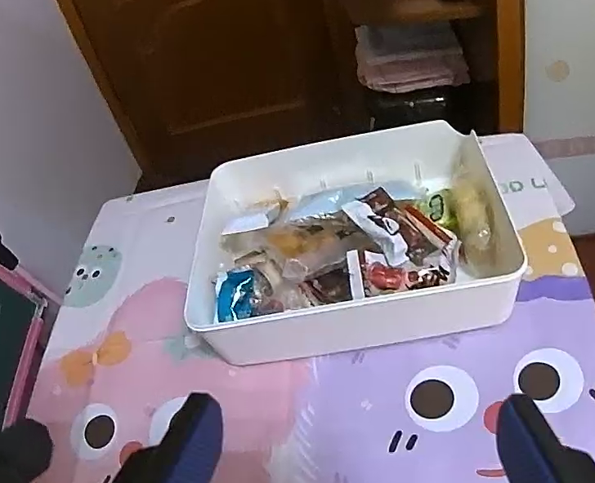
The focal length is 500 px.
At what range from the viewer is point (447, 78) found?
3.914 ft

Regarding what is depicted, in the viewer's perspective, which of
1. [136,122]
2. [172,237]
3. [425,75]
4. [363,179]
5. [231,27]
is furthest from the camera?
[136,122]

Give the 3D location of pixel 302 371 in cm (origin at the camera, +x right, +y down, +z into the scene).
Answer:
(0.4, 12.7, 47.9)

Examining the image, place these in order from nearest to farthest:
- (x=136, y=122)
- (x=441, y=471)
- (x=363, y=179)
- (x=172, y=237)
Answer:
(x=441, y=471) < (x=363, y=179) < (x=172, y=237) < (x=136, y=122)

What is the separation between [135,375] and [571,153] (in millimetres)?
1060

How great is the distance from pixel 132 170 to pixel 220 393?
61.50 inches

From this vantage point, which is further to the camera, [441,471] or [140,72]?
[140,72]

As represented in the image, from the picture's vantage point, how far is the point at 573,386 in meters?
0.386

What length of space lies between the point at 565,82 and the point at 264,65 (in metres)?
1.013

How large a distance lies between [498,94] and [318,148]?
1.883 ft

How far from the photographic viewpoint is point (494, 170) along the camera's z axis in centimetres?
60.1

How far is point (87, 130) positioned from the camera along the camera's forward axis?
62.78 inches

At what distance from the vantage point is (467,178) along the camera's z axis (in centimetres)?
55.5

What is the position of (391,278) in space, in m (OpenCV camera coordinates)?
(0.084, 0.033, 0.442)

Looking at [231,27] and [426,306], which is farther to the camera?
[231,27]

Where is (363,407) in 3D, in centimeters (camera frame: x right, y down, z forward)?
(5.8, 15.1, 43.5)

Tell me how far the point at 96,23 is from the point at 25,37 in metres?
0.299

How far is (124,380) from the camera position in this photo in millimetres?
531

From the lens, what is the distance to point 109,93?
5.559 ft

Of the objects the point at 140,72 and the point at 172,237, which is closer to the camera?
the point at 172,237

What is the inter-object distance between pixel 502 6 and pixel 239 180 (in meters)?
0.611

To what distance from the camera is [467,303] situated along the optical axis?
413 millimetres

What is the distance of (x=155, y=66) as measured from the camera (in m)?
1.639
